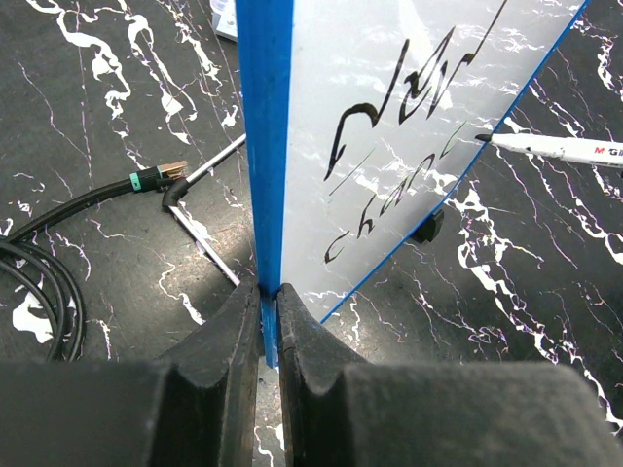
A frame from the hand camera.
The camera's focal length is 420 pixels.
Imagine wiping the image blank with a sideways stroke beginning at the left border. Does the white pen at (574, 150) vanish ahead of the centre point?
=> no
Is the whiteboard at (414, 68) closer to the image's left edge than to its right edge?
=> no
